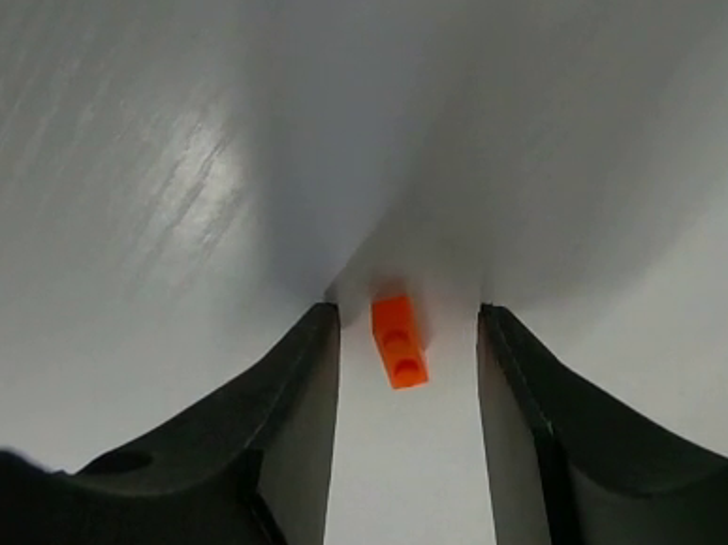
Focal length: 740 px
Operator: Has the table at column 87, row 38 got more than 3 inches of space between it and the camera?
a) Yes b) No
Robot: a
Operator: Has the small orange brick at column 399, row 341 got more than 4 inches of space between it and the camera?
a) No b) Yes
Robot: b
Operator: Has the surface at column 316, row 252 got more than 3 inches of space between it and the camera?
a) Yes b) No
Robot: a
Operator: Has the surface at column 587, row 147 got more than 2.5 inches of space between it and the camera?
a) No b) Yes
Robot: b
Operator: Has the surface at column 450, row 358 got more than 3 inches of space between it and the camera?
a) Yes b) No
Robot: a
